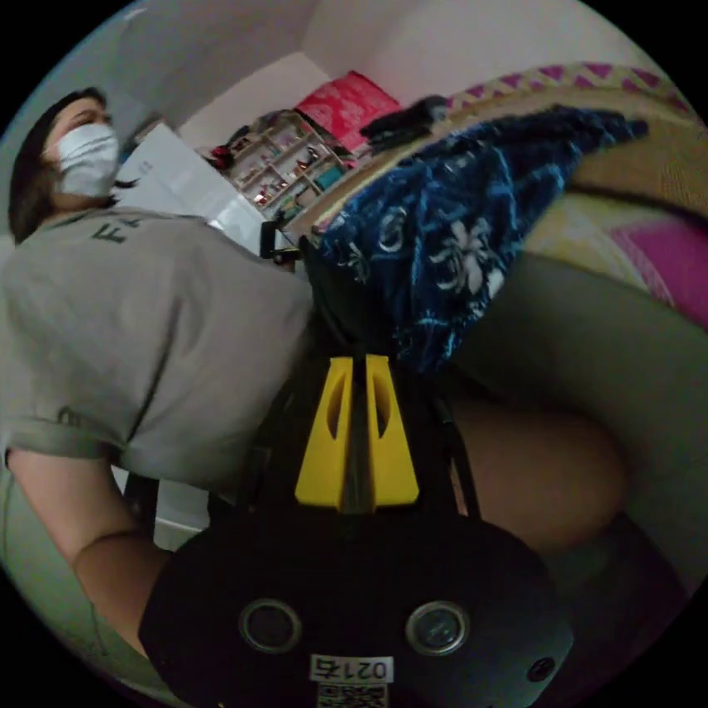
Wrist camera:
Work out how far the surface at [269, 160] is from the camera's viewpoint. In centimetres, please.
I'd estimate 264.4 cm.
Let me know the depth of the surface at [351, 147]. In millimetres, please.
Roughly 2422 mm from the viewpoint.
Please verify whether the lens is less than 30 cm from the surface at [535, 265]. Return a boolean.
True
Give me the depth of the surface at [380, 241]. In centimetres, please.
Somewhere near 38.3 cm.
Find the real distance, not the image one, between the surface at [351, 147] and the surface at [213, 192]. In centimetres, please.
Around 187.9 cm.
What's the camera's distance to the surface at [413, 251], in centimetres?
That's 30.8 cm.
